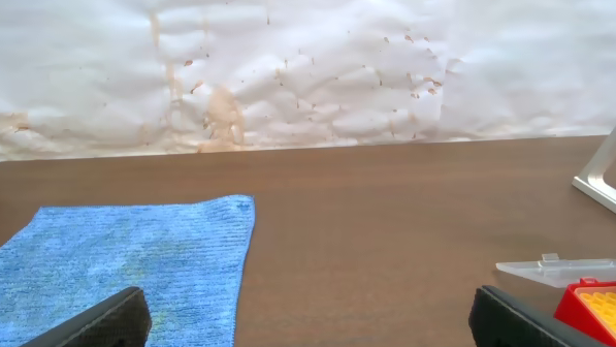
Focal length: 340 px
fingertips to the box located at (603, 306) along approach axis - 0.115m.
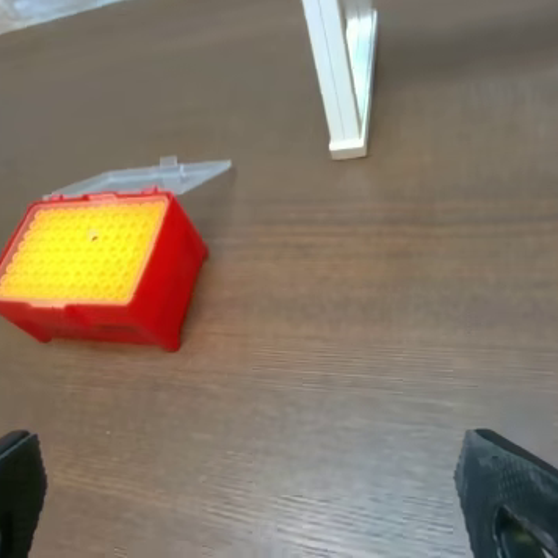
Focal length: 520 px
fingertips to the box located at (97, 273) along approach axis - 0.202m.
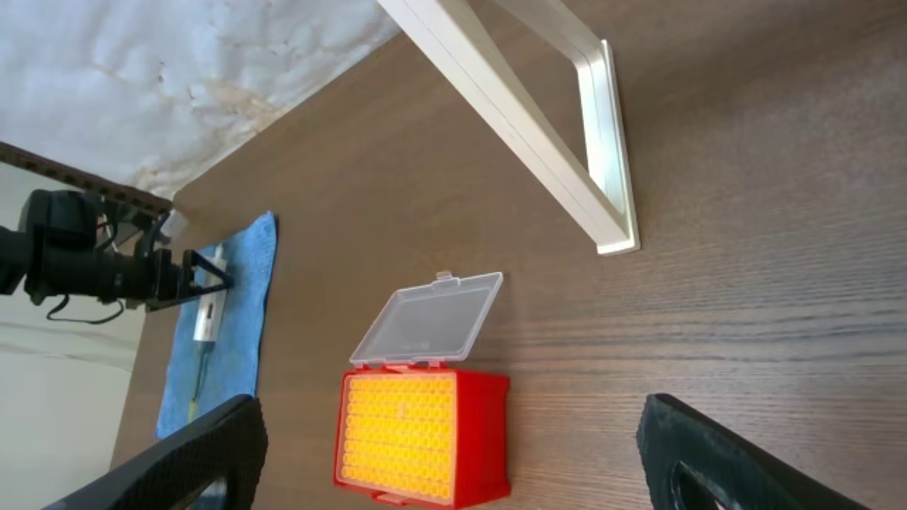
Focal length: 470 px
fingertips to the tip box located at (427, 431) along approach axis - 0.145m.
